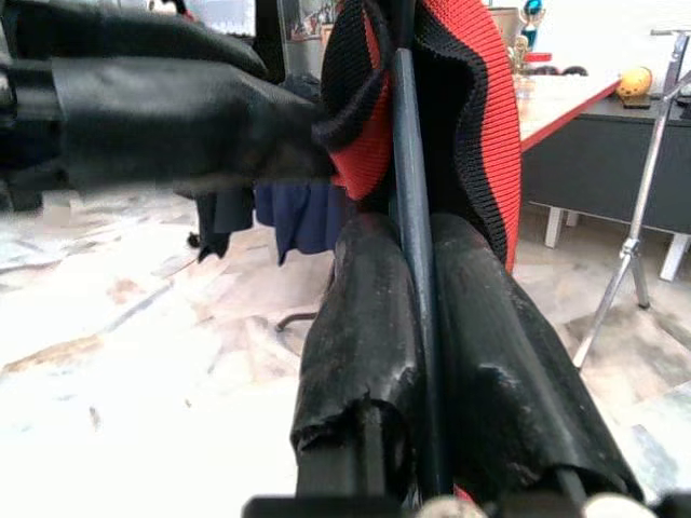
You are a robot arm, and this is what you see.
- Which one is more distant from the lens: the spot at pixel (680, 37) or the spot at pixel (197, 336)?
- The spot at pixel (197, 336).
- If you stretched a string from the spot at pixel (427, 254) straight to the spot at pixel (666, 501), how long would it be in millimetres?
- 50 millimetres.
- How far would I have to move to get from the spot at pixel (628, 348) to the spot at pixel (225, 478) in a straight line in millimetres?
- 1118 millimetres.
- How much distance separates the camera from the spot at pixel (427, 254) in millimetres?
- 71 millimetres.
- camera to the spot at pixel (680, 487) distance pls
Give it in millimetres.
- 876 millimetres.
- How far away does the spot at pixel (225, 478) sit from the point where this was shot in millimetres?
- 942 millimetres.
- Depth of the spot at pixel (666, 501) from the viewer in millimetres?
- 63 millimetres.
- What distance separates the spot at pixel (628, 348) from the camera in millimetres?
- 1214 millimetres.
